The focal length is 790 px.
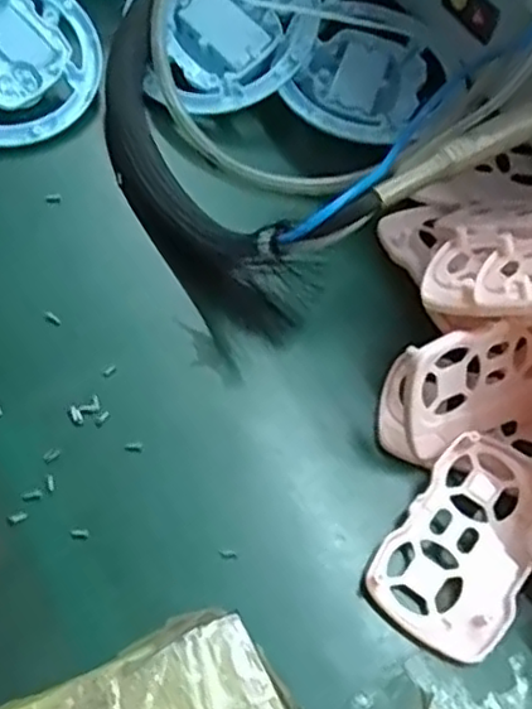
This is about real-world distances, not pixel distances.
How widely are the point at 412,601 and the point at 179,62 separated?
1.020ft

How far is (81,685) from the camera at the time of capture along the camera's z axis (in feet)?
0.835

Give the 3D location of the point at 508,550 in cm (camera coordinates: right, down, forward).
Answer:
(9.6, 8.0, 32.8)

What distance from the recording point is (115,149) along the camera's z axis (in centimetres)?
41.6

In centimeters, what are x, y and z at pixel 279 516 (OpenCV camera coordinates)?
(0.5, 6.8, 32.9)

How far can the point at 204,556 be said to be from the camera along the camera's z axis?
312 millimetres

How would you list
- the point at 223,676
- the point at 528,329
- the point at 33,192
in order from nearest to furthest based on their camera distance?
the point at 223,676 < the point at 528,329 < the point at 33,192

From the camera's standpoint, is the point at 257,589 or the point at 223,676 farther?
the point at 257,589

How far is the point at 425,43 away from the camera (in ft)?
1.557

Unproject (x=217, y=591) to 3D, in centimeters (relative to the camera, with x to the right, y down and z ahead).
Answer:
(-1.9, 9.4, 30.6)

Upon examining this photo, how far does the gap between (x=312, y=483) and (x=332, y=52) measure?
0.849 feet

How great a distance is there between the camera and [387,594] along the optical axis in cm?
31.5

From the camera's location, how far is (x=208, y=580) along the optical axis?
0.307 m

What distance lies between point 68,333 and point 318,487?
0.423ft

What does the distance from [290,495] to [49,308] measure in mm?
135

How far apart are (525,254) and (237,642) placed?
0.198m

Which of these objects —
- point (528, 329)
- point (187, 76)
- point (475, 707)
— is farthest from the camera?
point (187, 76)

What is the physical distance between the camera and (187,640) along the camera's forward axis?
0.881 feet

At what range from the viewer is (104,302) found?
35.9 cm

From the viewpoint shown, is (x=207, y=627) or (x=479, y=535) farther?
(x=479, y=535)

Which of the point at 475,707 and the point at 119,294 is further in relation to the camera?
the point at 119,294

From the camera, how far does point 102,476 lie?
31.9 cm

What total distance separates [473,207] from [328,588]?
0.213 m
